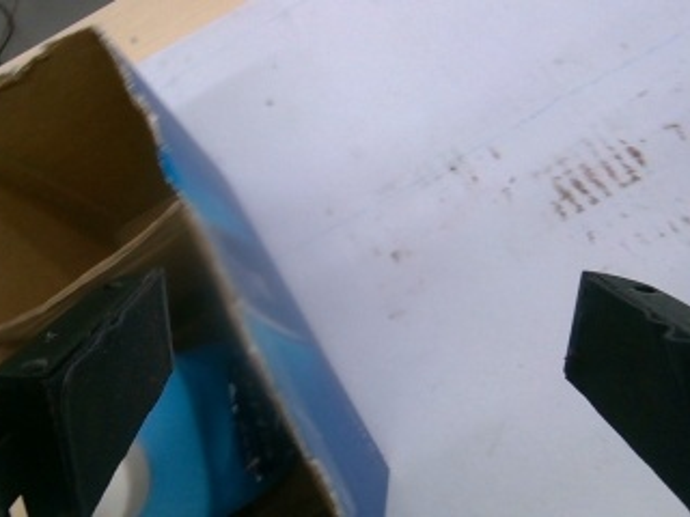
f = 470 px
Query: What distance separates point (x=249, y=98) from the camera?
Result: 14.4 inches
Query: From where this photo was taken, how far away is point (x=89, y=225)?
Result: 12.2 inches
Query: Please tell me the depth of point (x=255, y=203) as seen from the camera.
Result: 13.7 inches
Query: How far does the camera sit from point (x=447, y=255)?
Result: 13.0 inches
